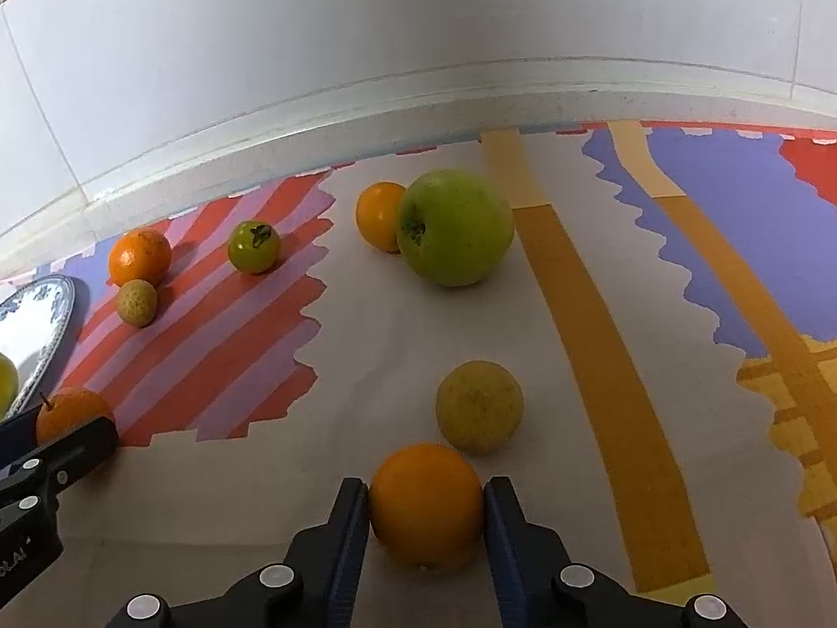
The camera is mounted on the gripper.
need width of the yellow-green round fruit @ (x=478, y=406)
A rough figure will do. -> 3 cm
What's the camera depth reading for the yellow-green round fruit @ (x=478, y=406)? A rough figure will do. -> 13 cm
